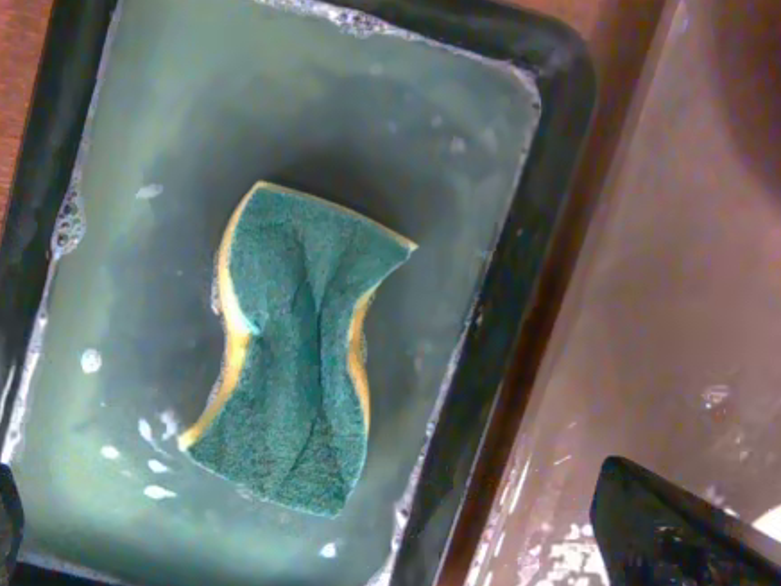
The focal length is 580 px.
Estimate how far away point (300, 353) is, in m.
0.218
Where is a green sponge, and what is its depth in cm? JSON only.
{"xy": [294, 352], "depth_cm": 21.8}
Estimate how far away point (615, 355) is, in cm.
25.5
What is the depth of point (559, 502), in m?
0.260
